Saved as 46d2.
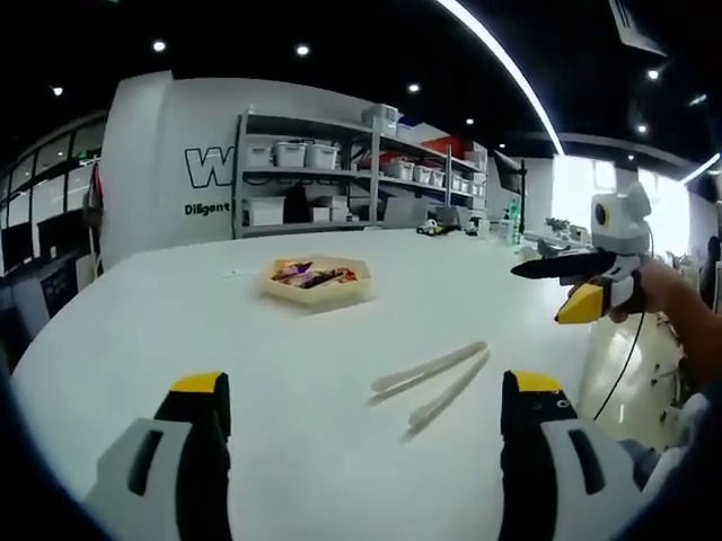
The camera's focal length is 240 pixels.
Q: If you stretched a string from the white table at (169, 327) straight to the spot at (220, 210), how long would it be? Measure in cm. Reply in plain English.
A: Between the white table at (169, 327) and the spot at (220, 210), the distance is 244.3 centimeters.
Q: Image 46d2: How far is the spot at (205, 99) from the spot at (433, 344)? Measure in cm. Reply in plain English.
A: The spot at (433, 344) lies at a distance from the spot at (205, 99) of about 305.5 centimeters.
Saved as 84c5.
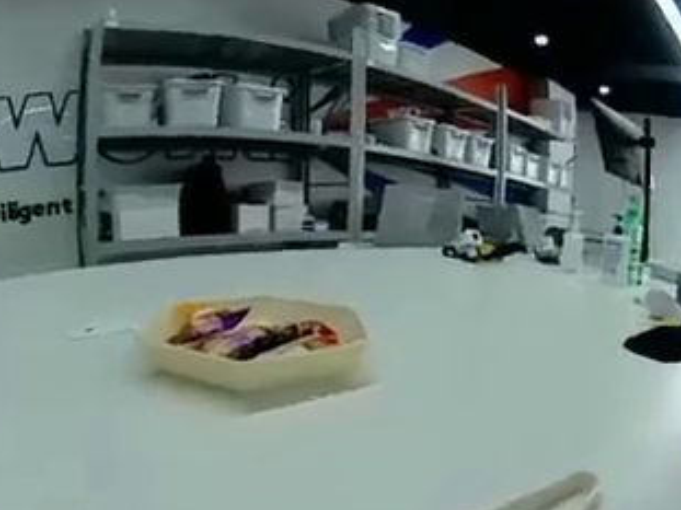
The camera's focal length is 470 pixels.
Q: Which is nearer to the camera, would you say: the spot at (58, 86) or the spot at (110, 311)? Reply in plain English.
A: Weighing the spot at (58, 86) against the spot at (110, 311) for camera distance, the nearer is the spot at (110, 311).
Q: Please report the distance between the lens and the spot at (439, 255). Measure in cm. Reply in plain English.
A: Seen from the camera, the spot at (439, 255) lies at a depth of 143.3 centimeters.
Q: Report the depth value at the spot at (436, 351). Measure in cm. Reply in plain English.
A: Looking through the camera, the spot at (436, 351) is about 46.2 centimeters away.
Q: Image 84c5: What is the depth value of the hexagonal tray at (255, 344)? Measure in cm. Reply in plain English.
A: Along the camera's viewing axis, the hexagonal tray at (255, 344) is 34.8 centimeters out.
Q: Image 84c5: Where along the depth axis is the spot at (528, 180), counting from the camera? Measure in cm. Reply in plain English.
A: From the lens, the spot at (528, 180) is about 376.5 centimeters away.
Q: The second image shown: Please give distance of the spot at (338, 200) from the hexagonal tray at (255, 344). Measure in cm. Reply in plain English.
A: The estimated distance from the hexagonal tray at (255, 344) to the spot at (338, 200) is 298.0 centimeters.
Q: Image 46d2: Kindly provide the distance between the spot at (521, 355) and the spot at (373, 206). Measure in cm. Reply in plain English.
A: Going straight from the spot at (521, 355) to the spot at (373, 206) covers 247.8 centimeters.
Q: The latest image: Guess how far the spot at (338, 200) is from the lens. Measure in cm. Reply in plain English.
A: In camera coordinates, the spot at (338, 200) has a depth of 329.1 centimeters.
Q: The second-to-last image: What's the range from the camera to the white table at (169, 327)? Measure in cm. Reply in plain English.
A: Measured from the camera, the white table at (169, 327) is 23.5 centimeters away.
